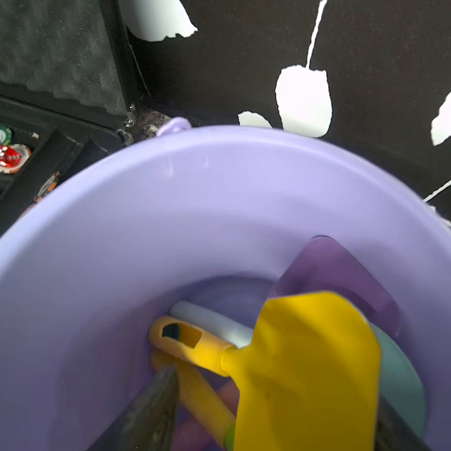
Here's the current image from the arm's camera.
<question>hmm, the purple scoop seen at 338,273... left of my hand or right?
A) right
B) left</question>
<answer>A)</answer>
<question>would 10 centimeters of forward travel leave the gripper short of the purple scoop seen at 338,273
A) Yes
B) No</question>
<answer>B)</answer>
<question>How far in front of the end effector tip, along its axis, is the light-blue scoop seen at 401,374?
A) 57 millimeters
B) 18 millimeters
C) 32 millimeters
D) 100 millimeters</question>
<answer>B)</answer>
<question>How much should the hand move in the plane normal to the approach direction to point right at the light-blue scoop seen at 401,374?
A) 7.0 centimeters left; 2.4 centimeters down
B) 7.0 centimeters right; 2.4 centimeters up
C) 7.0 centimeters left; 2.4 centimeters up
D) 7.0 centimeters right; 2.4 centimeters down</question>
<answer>D)</answer>
